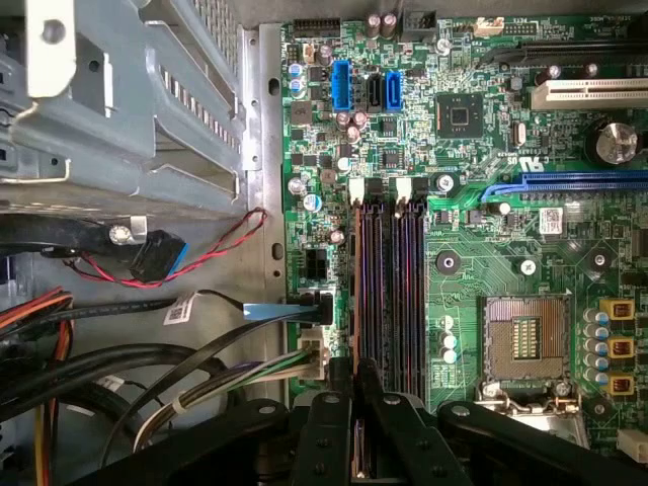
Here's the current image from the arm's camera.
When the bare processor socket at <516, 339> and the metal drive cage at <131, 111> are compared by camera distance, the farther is the bare processor socket.
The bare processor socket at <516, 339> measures 4 cm across.
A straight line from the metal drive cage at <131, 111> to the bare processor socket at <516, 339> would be 19 cm long.
